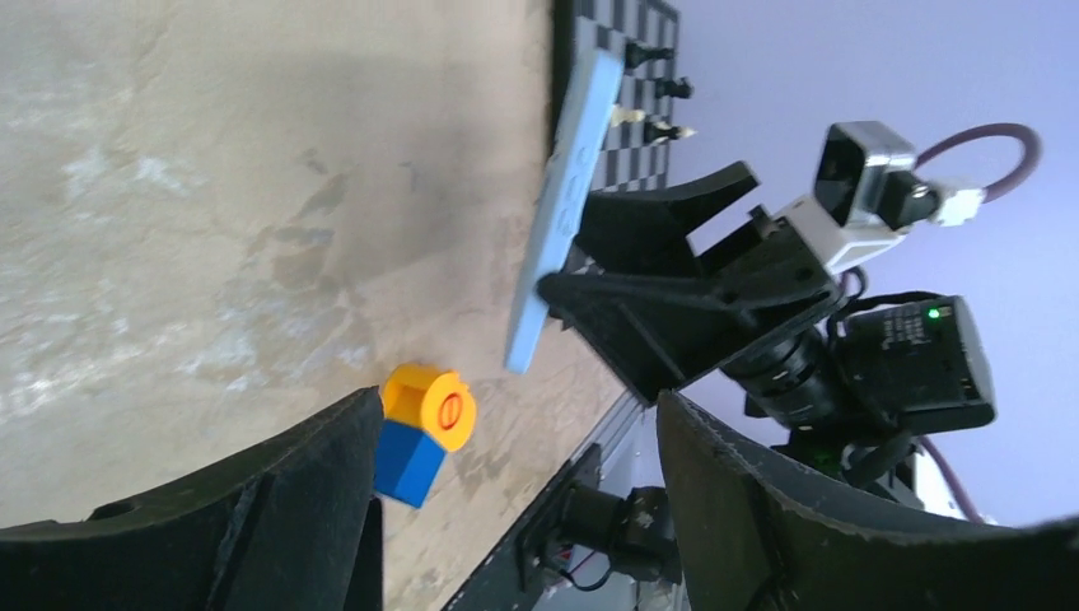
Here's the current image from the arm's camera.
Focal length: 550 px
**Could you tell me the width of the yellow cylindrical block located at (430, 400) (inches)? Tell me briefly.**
Close to 1.5 inches.

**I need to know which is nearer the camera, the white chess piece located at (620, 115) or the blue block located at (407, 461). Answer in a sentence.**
The nearer one is the blue block.

